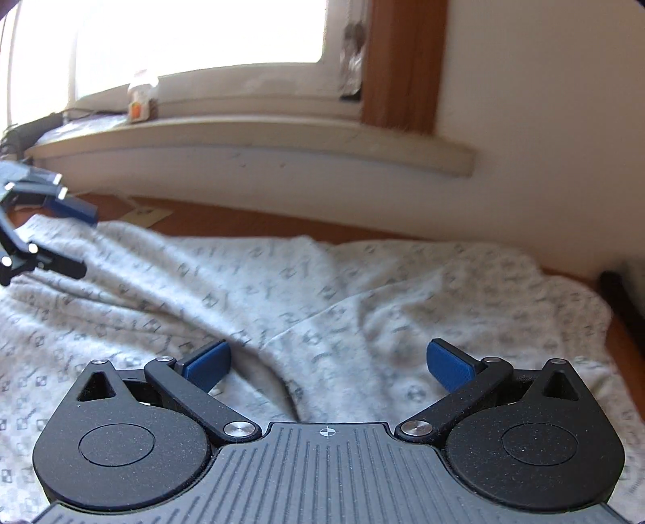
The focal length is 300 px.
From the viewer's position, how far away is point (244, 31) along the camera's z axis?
347 millimetres

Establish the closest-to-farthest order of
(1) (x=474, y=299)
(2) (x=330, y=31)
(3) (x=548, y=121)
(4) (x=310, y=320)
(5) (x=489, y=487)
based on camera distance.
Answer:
1. (5) (x=489, y=487)
2. (4) (x=310, y=320)
3. (1) (x=474, y=299)
4. (3) (x=548, y=121)
5. (2) (x=330, y=31)

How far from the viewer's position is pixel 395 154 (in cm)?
26.6

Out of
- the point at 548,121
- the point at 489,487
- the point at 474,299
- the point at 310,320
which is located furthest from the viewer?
the point at 548,121

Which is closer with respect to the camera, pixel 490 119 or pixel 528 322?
pixel 528 322

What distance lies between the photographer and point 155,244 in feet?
0.731

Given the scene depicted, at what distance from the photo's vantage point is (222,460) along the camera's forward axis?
0.142 ft

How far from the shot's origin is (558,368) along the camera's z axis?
68 mm

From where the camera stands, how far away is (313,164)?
321 millimetres

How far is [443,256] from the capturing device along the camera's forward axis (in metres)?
0.237

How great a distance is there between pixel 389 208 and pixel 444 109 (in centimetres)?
12.8

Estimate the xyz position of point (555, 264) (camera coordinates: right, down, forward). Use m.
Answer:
(0.298, -0.009, 0.316)

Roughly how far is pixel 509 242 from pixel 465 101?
0.174 metres

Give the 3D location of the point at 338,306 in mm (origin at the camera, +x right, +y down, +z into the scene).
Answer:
(5, 21, 175)

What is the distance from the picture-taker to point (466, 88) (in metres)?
0.244

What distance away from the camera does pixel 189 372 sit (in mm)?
91

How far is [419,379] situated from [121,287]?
20.1 centimetres

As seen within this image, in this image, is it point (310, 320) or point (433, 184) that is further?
point (433, 184)

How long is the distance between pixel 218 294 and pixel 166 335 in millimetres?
42

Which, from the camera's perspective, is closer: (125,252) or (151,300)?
(151,300)

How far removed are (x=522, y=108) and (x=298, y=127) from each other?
24.2cm

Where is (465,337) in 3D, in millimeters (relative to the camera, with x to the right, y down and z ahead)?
(84, 41, 170)

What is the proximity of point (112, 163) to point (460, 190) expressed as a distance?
502mm
